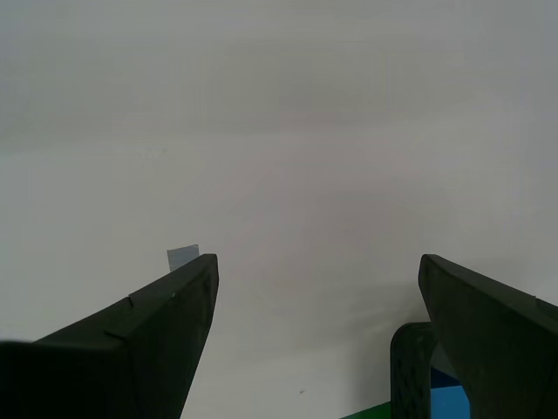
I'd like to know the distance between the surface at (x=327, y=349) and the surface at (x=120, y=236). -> The real-world distance between the surface at (x=327, y=349) and the surface at (x=120, y=236) is approximately 0.18 m.
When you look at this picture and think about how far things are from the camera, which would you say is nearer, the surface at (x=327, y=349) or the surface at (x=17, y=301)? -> Depth-wise, of the surface at (x=327, y=349) and the surface at (x=17, y=301), the nearer is the surface at (x=17, y=301).
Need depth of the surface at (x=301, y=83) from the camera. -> The surface at (x=301, y=83) sits 0.29 m from the camera.
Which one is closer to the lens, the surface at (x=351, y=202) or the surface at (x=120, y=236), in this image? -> Depth-wise, of the surface at (x=351, y=202) and the surface at (x=120, y=236), the nearer is the surface at (x=120, y=236).
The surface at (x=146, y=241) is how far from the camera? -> The distance from the camera to the surface at (x=146, y=241) is 0.25 m.
